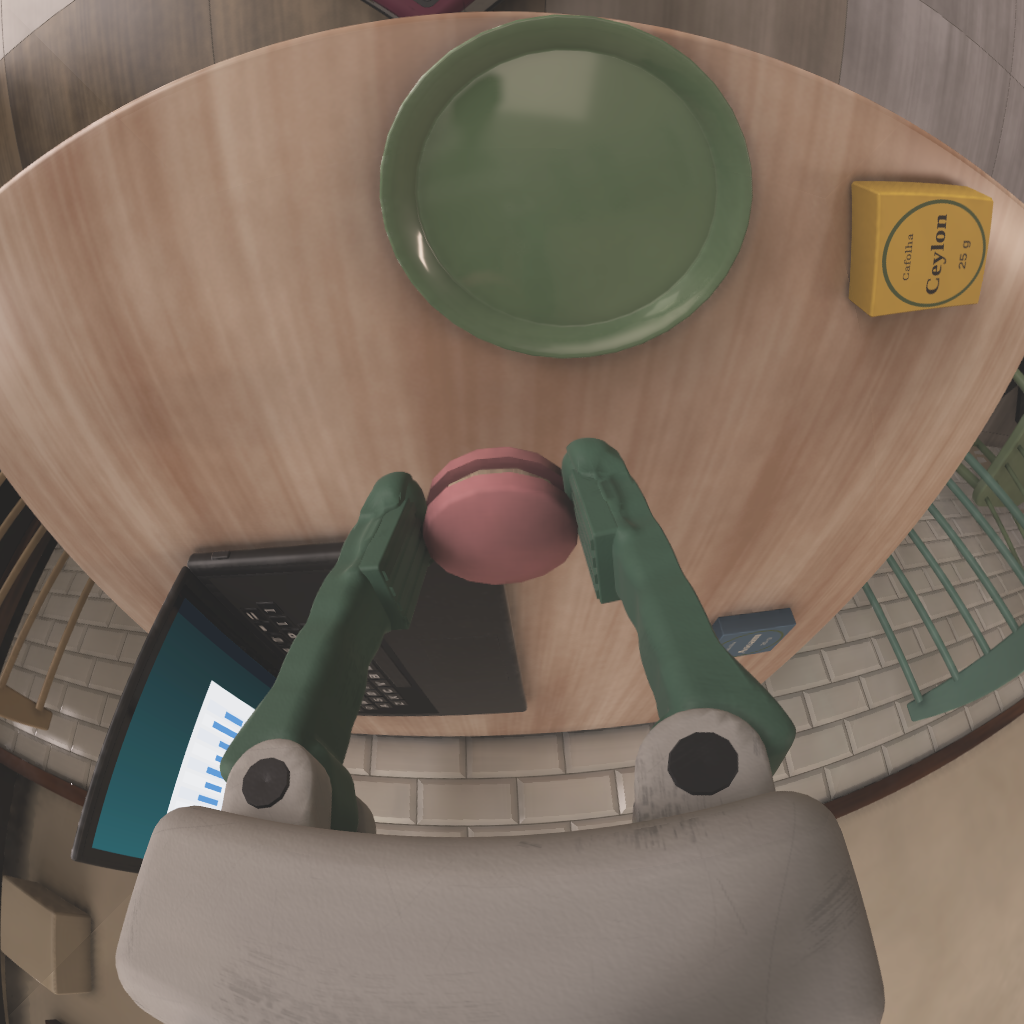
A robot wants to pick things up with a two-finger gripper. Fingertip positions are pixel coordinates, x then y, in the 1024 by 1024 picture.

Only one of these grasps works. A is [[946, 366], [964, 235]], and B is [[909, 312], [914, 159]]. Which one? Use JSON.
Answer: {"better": "B", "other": "finger_hits_object"}

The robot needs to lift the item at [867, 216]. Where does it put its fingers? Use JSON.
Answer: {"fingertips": [[904, 156], [904, 315]]}

